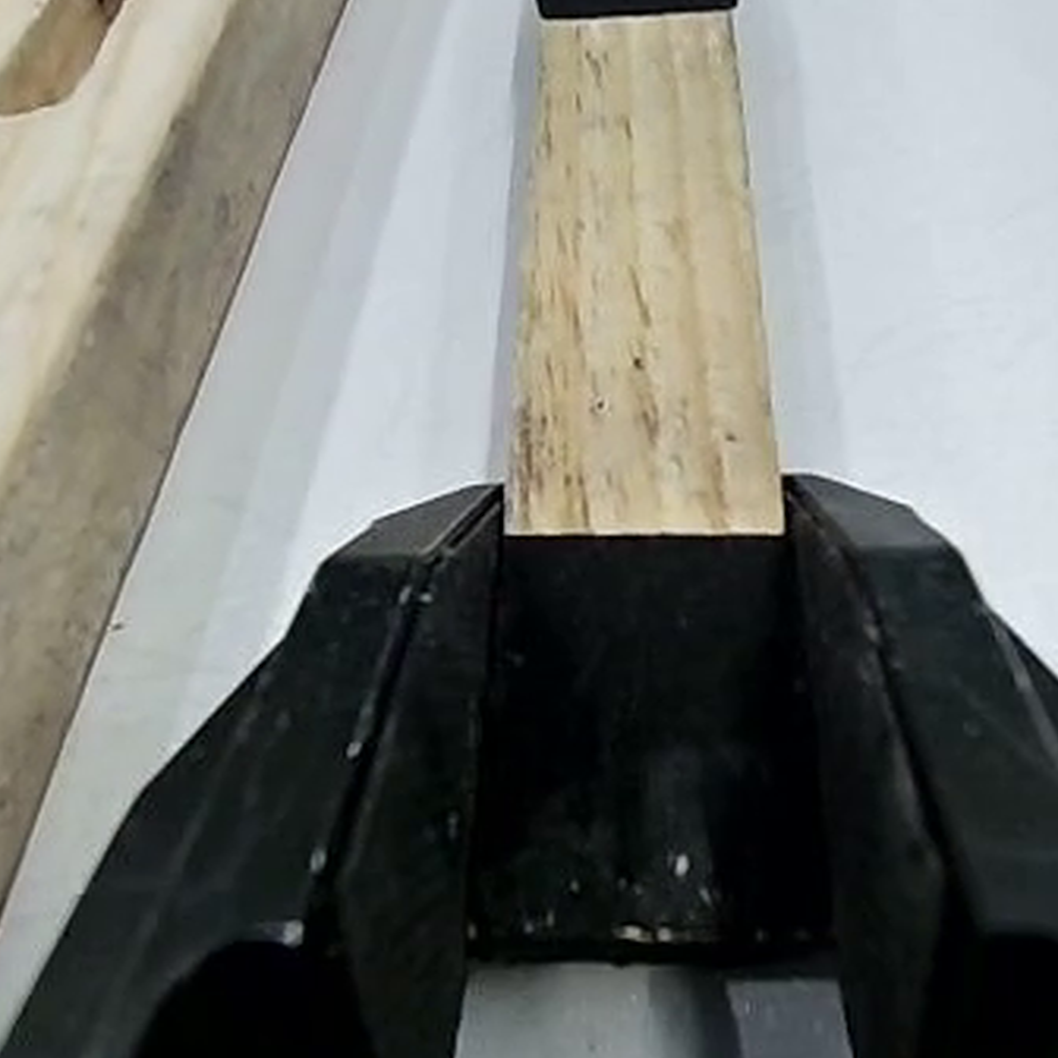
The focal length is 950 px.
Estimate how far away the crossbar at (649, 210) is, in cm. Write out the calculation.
Physical size ≈ 2.7 cm
Opposite edges: (530, 210), (750, 210)
Size in pixels = 750 - 530 = 220 px
Distance = focal length · physical size / size in pixels = 950 · 2.7 / 220 = 11.7 cm
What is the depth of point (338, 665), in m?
0.066
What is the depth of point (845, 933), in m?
0.071
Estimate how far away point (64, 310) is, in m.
0.097
